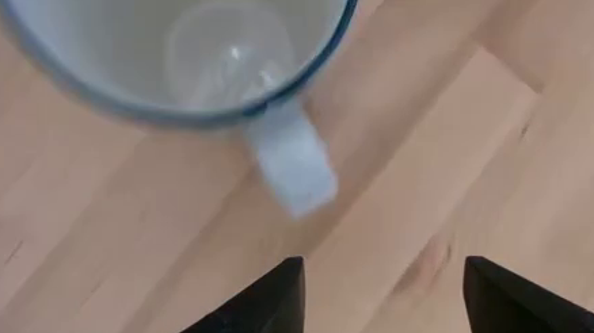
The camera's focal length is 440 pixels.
1. To get the mug over to the handle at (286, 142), would it have to move closer to the camera or farther from the camera?
(1) farther (2) closer
(2)
2. If someone slid the handle over to the mug, would it travel up or down in the frame?
(1) down (2) up
(2)
3. In the wrist camera image, does the mug need to be moved right or left to be at the handle?
(1) right (2) left
(1)
